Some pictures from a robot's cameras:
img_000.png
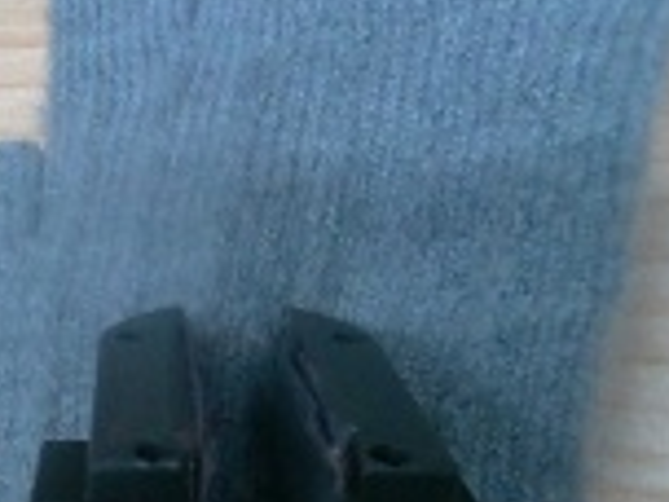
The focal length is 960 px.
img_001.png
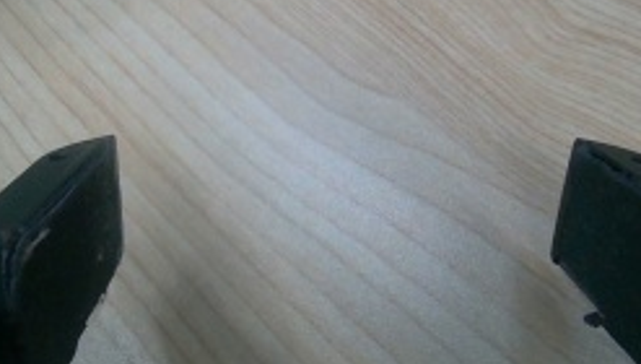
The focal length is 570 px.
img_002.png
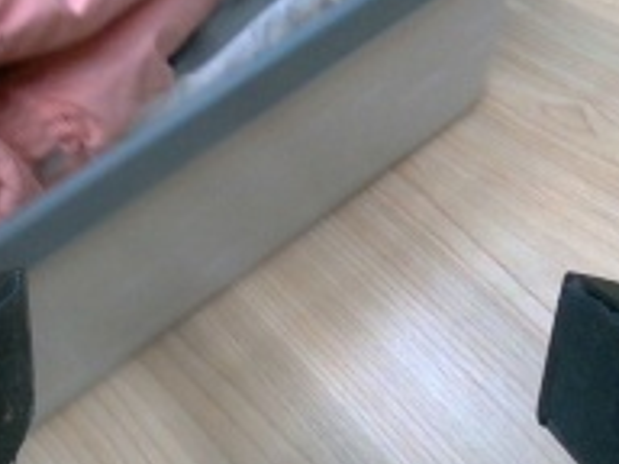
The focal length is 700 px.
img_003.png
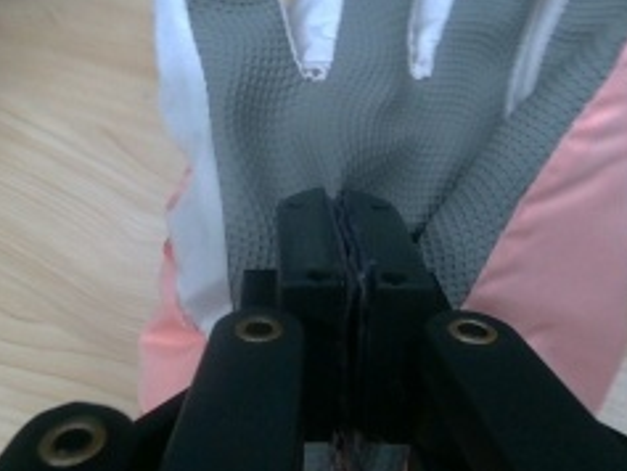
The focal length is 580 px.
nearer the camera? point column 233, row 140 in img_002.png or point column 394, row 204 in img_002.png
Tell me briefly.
Looks like point column 233, row 140 in img_002.png.

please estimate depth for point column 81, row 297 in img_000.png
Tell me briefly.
Somewhere near 4.1 inches.

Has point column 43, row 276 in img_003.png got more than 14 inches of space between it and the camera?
Nope

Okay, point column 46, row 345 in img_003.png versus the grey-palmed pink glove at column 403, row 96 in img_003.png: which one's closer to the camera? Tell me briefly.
Pretty sure it's the grey-palmed pink glove at column 403, row 96 in img_003.png.

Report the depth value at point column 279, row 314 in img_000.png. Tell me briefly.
About 3.9 inches from the camera.

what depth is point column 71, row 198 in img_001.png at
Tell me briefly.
I'd estimate 2.8 inches.

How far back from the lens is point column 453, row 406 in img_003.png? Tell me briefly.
Estimated at 2.6 inches.

